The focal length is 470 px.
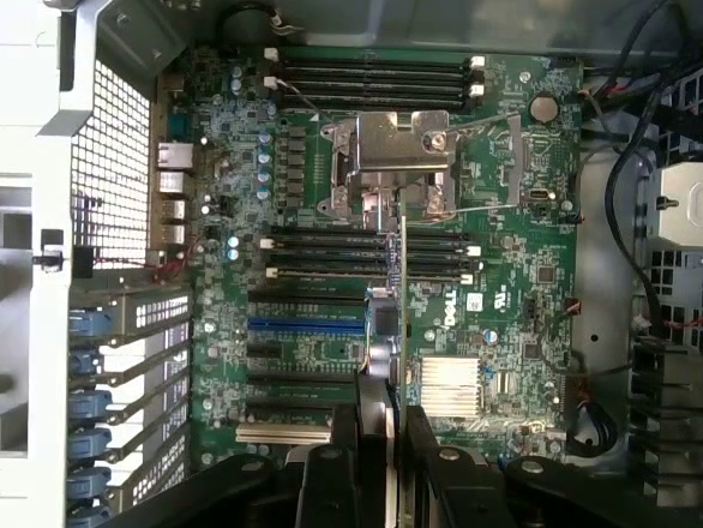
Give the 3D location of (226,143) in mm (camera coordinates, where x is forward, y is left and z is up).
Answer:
(350, 93, 89)

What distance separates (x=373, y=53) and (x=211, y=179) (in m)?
0.151

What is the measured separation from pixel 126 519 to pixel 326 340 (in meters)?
0.273

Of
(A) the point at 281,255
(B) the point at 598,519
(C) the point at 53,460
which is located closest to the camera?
(B) the point at 598,519

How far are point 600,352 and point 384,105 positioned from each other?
250 mm

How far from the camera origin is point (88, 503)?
0.772 ft

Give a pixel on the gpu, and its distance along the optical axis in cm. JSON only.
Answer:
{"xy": [385, 337], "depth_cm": 14.9}

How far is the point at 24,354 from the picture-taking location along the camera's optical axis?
0.366 metres

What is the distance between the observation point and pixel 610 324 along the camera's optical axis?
1.195 feet

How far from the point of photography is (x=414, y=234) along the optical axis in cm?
34.7

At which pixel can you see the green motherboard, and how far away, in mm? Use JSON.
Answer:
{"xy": [516, 281], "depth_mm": 351}

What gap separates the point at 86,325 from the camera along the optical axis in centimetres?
22.7

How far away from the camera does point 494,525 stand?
0.076m

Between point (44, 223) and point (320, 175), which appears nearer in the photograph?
point (44, 223)

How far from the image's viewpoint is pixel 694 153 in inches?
12.56

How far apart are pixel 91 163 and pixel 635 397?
1.142 feet

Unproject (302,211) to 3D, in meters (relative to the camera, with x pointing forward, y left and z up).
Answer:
(0.350, 0.036, 0.038)

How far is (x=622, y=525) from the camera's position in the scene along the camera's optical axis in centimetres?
8.0

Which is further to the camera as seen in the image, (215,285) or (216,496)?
(215,285)
